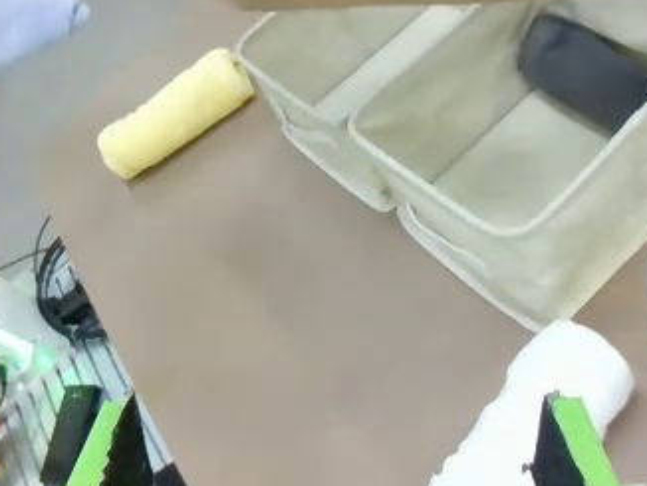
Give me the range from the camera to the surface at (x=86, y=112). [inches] Approx. 44.2 inches
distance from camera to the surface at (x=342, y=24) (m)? Approx. 0.842 meters
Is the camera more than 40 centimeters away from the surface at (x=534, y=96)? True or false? True
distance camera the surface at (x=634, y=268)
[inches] Approx. 23.1 inches
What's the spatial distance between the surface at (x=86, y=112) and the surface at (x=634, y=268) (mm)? Approx. 879 millimeters
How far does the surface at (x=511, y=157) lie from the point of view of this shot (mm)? Approx. 706 millimeters
